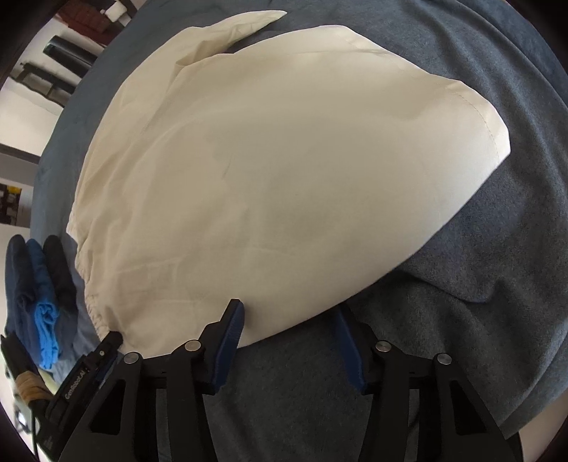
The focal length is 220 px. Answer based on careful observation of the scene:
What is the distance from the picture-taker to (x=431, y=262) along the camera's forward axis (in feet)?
0.308

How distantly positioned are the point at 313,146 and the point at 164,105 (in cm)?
14.8

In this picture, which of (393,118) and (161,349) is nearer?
(393,118)

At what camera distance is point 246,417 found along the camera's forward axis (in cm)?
11.2

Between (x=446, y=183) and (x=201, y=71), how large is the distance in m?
0.192

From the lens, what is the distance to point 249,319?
0.110 meters

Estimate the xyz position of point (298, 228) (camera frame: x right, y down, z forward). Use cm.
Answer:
(0.5, -0.7, 10.4)

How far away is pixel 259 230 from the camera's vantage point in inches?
4.37

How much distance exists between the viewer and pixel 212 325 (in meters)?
0.089

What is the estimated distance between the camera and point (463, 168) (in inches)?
3.06

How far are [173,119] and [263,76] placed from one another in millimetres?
78

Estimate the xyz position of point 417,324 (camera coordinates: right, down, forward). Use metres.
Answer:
(0.069, 0.042, 0.096)

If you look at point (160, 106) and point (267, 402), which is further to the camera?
point (160, 106)

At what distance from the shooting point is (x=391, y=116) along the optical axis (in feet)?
0.300

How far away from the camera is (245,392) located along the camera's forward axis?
4.65 inches

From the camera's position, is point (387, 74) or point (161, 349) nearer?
point (387, 74)

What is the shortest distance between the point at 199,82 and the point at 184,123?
0.042m

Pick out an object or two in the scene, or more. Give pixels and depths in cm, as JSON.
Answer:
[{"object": "pants", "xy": [284, 160], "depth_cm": 10.8}]
